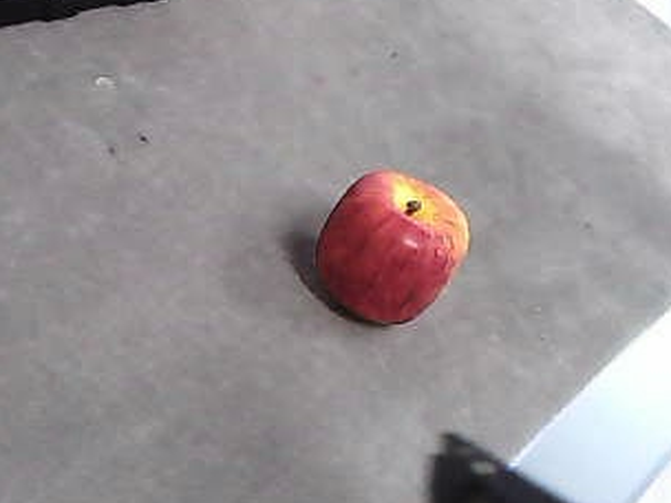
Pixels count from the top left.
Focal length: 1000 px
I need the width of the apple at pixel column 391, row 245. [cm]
That'd be about 6.5 centimeters.
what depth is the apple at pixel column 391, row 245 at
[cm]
Depth: 47.2 centimeters.
